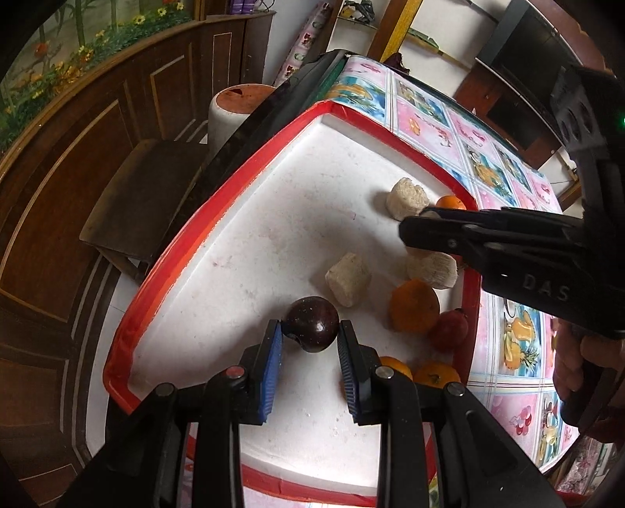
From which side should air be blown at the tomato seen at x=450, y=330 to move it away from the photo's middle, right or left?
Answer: left
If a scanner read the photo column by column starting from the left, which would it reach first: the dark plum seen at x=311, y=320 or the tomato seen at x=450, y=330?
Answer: the dark plum
